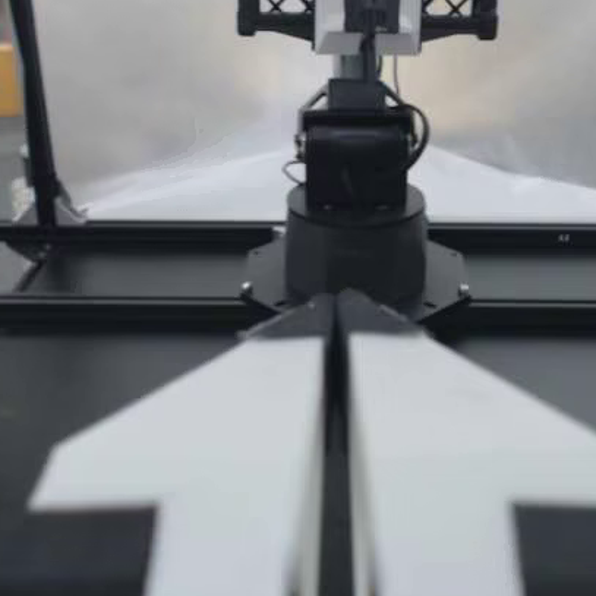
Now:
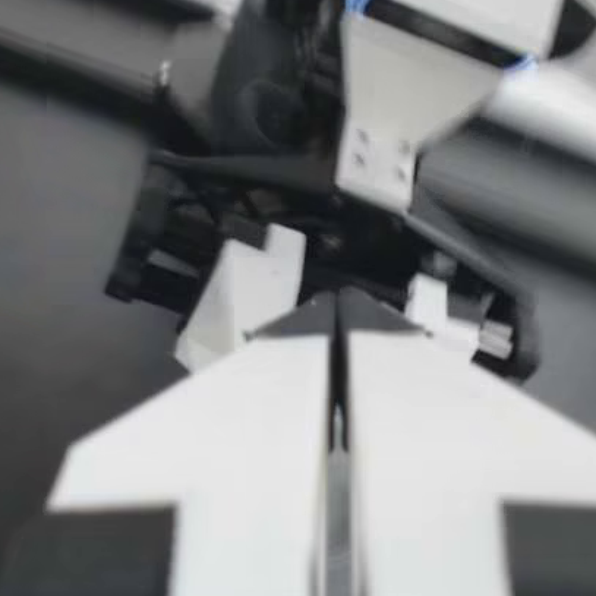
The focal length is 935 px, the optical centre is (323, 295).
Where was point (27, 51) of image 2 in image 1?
[139, 306]
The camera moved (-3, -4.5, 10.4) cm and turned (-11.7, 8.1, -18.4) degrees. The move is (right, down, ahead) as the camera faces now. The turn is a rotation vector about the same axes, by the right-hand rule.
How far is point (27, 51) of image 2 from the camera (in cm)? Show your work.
Match in image 1: (139, 306)
Lens distortion: small
Without the rotation = (139, 306) rotated by (11.7, -8.1, 18.4) degrees = (30, 27)
Parallax in y = 27 - 51 = -24 px
Pixels from centre = 27 - 295 = -268 px
Depth = (focal length * move down - pixels from centre * move ahead) / parallax = (935 * (-4.5) - (-268) * 10.4) / (-24) = (-4207.5 - (-2787.2)) / (-24) = -1420.3 / (-24) = 59.2 cm
